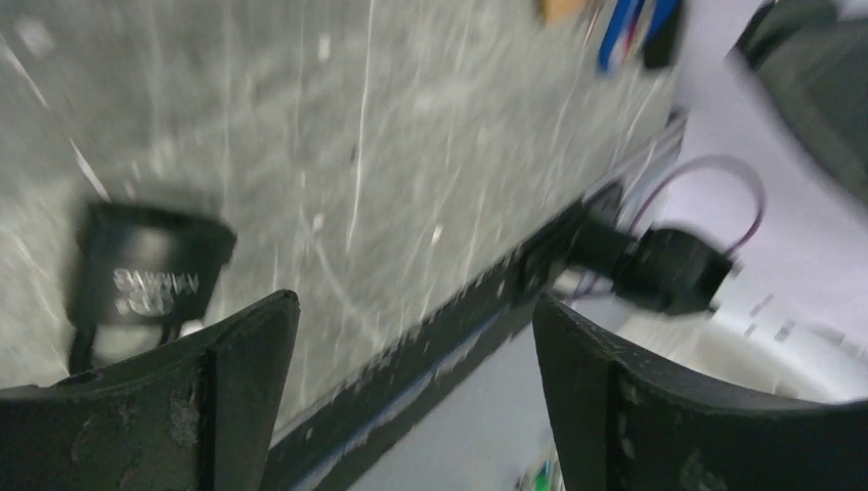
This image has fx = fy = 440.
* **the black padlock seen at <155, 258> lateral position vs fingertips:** left by 11 cm
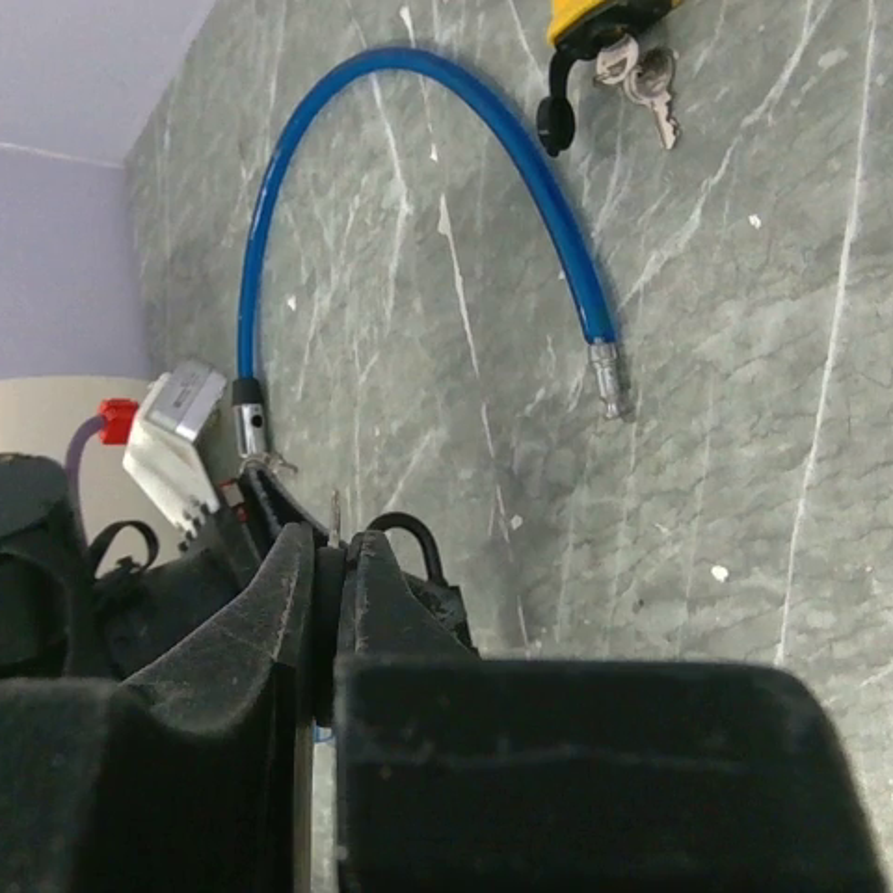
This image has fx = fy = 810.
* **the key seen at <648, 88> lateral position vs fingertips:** right by 11 cm
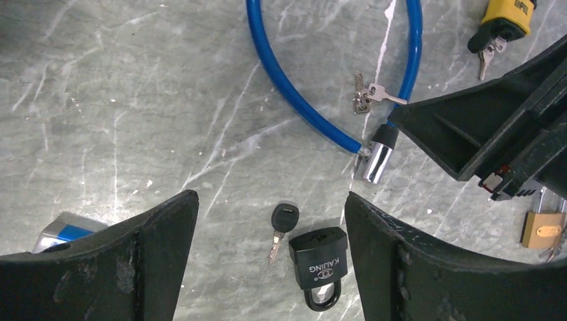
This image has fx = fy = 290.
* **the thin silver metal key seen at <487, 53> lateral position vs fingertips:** right by 24 cm
